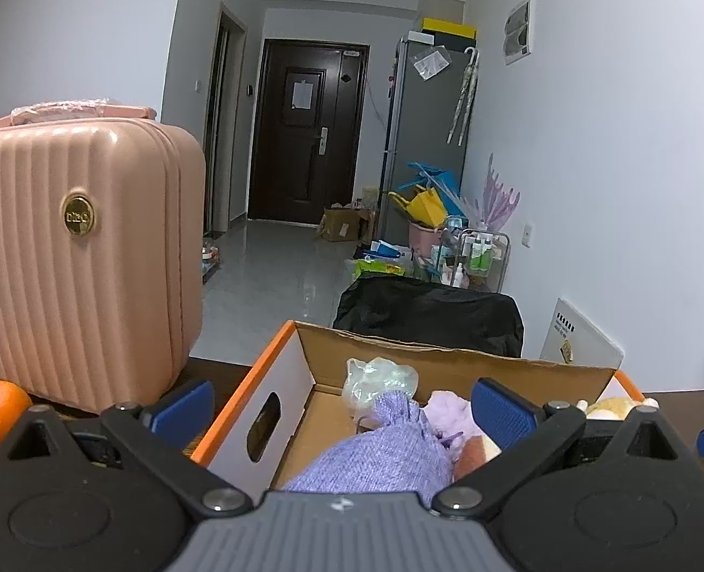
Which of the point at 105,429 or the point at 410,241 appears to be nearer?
the point at 105,429

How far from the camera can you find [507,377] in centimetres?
34.8

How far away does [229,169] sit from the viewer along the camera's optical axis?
139.99 inches

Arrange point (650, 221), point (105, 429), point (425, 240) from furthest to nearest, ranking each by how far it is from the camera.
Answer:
point (425, 240), point (650, 221), point (105, 429)

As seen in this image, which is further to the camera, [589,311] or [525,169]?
[525,169]

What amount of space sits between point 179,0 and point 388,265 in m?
2.201

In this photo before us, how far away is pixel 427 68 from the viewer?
8.057ft

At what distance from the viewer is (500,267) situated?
5.890 ft

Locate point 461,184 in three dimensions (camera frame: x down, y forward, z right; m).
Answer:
(-0.711, 2.712, 0.768)

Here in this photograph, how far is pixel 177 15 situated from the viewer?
194.9 cm

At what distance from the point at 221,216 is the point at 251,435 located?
3640 mm

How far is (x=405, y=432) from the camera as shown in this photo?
22.0cm

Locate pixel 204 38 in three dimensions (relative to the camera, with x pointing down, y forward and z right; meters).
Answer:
(-1.829, 2.440, -1.082)

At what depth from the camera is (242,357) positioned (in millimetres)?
1808

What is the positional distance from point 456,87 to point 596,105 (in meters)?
1.623

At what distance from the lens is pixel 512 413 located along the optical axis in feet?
0.357

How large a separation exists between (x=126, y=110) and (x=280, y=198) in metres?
4.374

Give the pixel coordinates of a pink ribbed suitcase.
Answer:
(54, 256)
